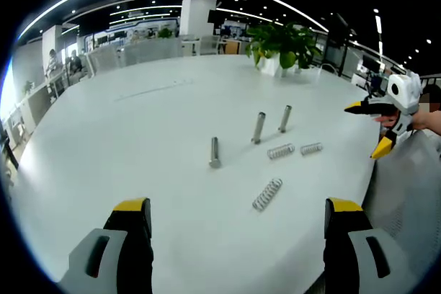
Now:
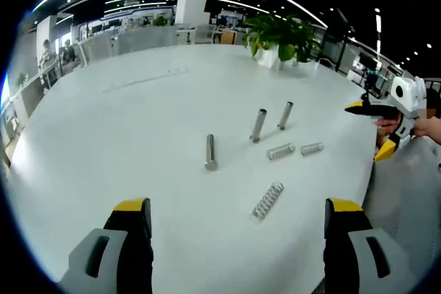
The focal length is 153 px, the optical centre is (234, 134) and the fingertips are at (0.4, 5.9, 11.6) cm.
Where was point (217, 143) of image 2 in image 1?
[221, 144]
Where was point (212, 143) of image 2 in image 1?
[216, 145]
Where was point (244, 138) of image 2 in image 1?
[246, 141]
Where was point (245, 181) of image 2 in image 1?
[246, 178]
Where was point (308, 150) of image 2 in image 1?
[308, 150]
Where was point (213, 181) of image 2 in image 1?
[215, 179]
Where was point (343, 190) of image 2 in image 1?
[343, 188]
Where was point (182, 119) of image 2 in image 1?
[188, 125]
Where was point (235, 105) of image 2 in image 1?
[237, 111]
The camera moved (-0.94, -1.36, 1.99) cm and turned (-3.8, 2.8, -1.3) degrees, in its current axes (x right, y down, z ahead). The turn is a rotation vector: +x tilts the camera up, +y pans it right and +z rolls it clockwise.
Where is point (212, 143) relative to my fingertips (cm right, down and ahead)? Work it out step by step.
Match in image 1: (216, 145)
Lens distortion: small
Without the rotation = (216, 145) rotated by (3.8, -2.8, 1.3) degrees = (208, 134)
Parallax in y = 134 - 143 = -9 px, too small to triangulate
Depth ≈ 22.8 cm
Right of the camera = (x - centre x) · depth / focal length = (212 - 234) · 22.8 / 153 = -3.3 cm
Down from the camera = (y - centre y) · depth / focal length = (143 - 134) · 22.8 / 153 = 1.3 cm
From the fingertips = (right, down, depth) - fingertips = (-3.3, 1.3, 22.8) - (0.4, 5.9, 11.6) = (-3.7, -4.6, 11.2) cm
Would the fingertips close on that exact spot? no
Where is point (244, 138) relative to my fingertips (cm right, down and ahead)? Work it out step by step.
Match in image 1: (246, 141)
Lens distortion: small
Without the rotation = (246, 141) rotated by (3.8, -2.8, 1.3) degrees = (238, 131)
Parallax in y = 131 - 138 = -7 px, too small to triangulate
Depth ≈ 25.9 cm
Right of the camera = (x - centre x) · depth / focal length = (244 - 234) · 25.9 / 153 = 1.7 cm
Down from the camera = (y - centre y) · depth / focal length = (138 - 134) · 25.9 / 153 = 0.7 cm
From the fingertips = (right, down, depth) - fingertips = (1.7, 0.7, 25.9) - (0.4, 5.9, 11.6) = (1.3, -5.2, 14.3) cm
Would the fingertips close on that exact spot? no
